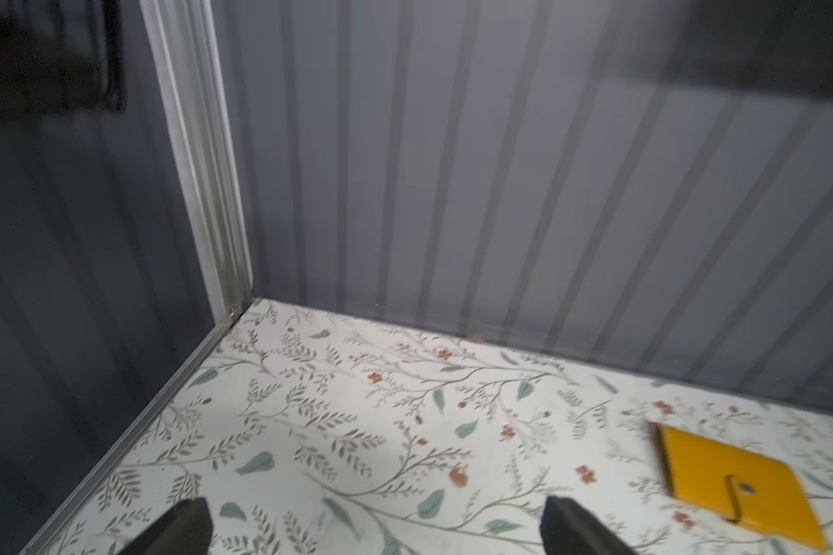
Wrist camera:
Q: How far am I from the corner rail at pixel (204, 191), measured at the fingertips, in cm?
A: Approx. 41.7 centimetres
